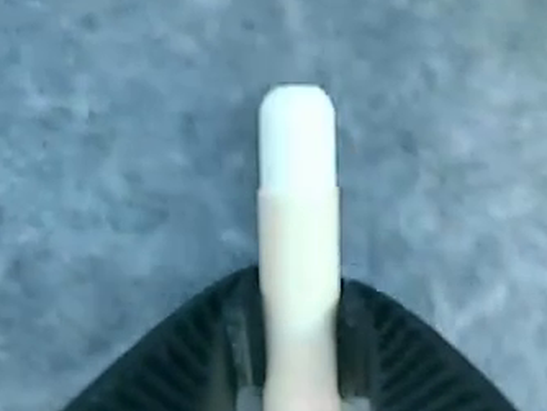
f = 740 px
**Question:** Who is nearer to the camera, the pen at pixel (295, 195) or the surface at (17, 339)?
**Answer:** The pen at pixel (295, 195) is closest.

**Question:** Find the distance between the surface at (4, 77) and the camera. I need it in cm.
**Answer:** 13.6 centimetres.

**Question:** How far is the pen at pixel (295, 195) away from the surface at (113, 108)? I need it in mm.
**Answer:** My estimate is 39 millimetres.

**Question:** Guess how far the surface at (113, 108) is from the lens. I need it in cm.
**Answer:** The camera is 13.6 centimetres from the surface at (113, 108).

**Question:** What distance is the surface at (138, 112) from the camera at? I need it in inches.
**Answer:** Roughly 5.4 inches.

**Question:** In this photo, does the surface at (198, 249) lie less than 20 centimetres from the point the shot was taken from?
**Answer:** yes

